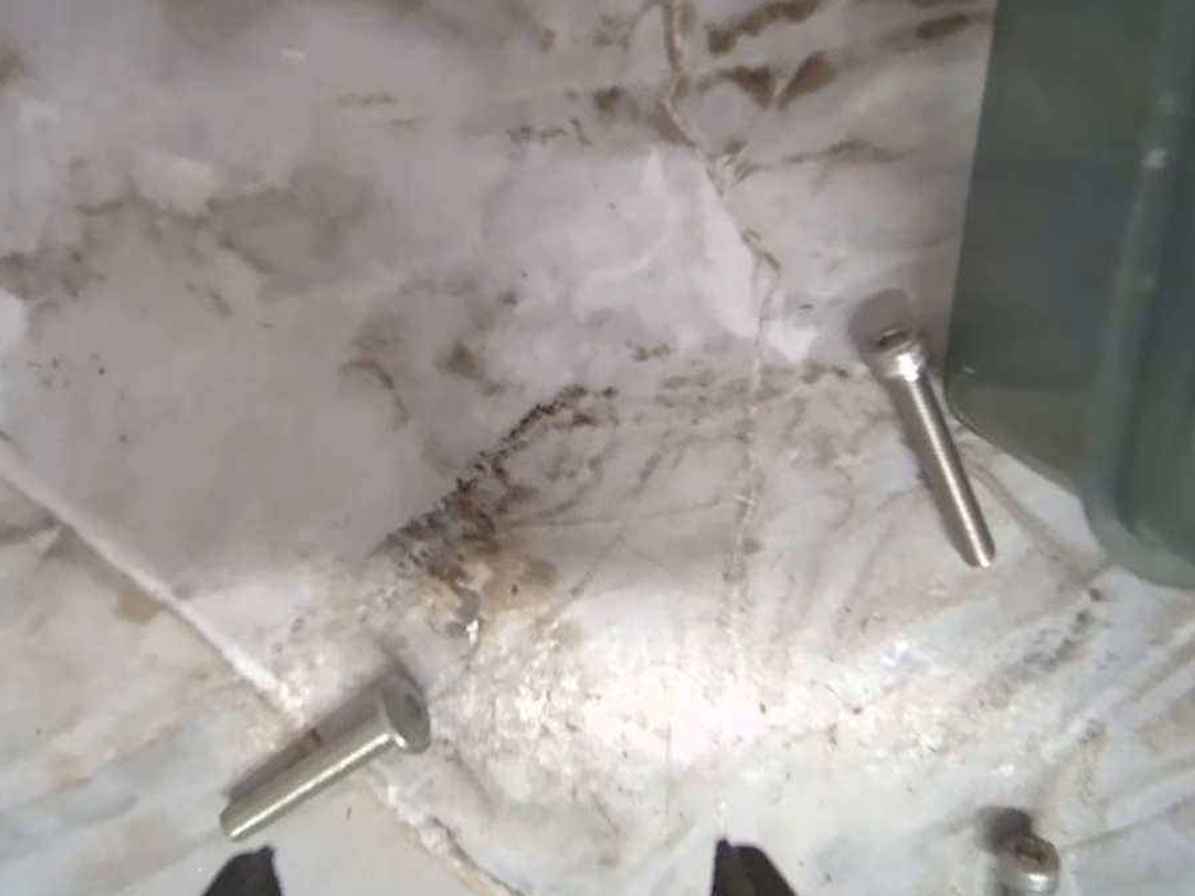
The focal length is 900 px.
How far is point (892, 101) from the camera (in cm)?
12.0
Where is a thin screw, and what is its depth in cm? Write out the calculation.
Position in the image: (895, 352)
Endpoints: (886, 329), (992, 561)
Apparent size = √((992 − 886)² + (561 − 329)²) = 255 px
True size ≈ 3.6 cm
Distance = focal length × true size ÷ apparent size = 900 × 3.6 ÷ 255 = 12.7 cm
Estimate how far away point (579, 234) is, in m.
0.124
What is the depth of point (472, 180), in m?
0.123
